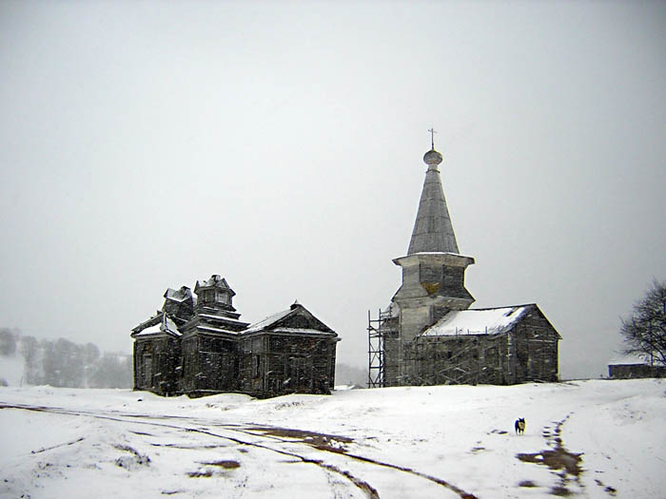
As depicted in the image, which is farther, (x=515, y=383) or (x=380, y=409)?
(x=515, y=383)

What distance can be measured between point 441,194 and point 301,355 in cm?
1979

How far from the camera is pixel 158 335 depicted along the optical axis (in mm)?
41625

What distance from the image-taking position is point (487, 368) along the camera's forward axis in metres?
38.0

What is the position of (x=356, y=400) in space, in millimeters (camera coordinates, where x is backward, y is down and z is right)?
(-30875, 8683, 1338)

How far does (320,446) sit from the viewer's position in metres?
15.9

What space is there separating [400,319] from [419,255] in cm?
567

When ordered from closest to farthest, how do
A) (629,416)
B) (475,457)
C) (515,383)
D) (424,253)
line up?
(475,457) → (629,416) → (515,383) → (424,253)

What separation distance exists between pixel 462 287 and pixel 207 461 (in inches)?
1363

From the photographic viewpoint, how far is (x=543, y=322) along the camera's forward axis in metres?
39.6

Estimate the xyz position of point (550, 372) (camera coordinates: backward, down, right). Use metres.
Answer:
(-38.97, 8.89, 15.75)

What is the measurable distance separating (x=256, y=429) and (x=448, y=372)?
22.6m

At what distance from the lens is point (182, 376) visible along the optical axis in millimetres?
41469

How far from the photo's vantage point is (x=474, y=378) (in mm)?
38188

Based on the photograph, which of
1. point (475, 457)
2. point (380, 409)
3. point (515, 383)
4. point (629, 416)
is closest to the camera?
point (475, 457)

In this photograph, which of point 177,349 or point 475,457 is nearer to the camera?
point 475,457

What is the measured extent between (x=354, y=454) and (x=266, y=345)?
2311cm

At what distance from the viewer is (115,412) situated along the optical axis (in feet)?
94.2

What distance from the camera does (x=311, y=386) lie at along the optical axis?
123ft

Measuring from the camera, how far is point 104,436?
1430cm

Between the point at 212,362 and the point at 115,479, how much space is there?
29694 mm

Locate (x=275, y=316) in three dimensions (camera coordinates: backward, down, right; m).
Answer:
(-39.19, 4.92, -4.19)
